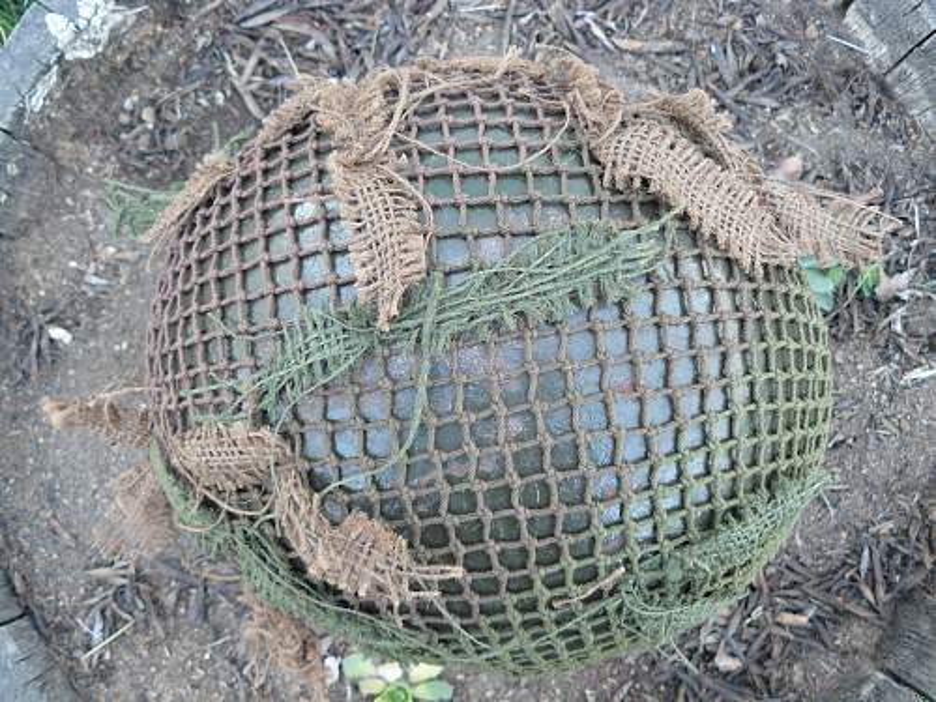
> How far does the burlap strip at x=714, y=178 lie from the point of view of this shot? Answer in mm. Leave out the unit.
591
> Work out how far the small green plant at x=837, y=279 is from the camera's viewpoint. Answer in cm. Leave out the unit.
84.2
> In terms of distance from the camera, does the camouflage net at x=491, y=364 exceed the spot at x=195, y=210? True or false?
False
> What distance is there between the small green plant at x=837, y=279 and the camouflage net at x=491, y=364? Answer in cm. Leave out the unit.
36.2
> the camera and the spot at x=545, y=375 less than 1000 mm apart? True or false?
True
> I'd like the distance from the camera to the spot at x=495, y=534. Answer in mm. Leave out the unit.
563
